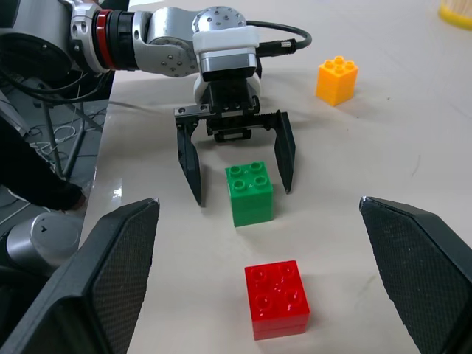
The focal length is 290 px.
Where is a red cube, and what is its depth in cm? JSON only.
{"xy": [278, 299], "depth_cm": 15.9}
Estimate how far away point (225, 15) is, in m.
0.248
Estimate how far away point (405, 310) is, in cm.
7.7
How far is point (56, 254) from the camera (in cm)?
36.1
